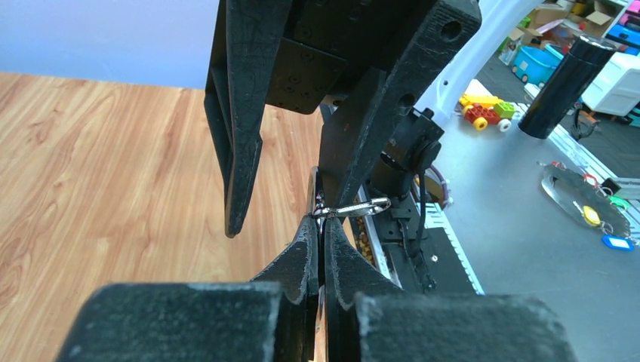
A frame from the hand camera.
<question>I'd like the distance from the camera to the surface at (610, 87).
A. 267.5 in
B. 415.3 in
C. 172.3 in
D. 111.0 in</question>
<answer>D</answer>
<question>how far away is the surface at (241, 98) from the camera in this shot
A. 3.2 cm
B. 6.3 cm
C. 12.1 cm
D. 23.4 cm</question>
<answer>C</answer>
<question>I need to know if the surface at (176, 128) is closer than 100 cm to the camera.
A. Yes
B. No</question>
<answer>A</answer>
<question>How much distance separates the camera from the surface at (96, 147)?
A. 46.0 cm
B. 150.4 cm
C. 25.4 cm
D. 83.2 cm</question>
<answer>A</answer>
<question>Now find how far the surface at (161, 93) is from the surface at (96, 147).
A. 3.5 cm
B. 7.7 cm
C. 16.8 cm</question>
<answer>C</answer>
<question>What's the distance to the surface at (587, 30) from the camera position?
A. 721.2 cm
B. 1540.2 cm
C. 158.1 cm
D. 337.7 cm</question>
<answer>D</answer>
